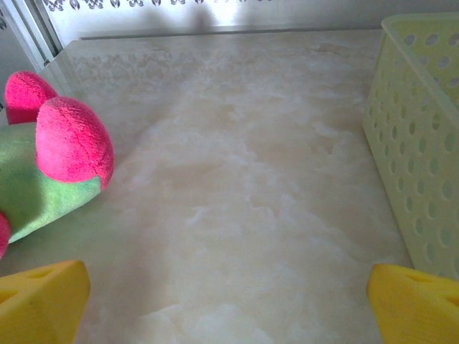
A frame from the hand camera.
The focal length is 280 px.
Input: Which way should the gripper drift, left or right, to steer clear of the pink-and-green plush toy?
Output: Right.
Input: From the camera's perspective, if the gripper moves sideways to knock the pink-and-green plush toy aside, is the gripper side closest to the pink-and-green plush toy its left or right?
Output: Left.
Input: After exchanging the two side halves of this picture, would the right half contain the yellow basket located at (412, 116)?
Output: No.
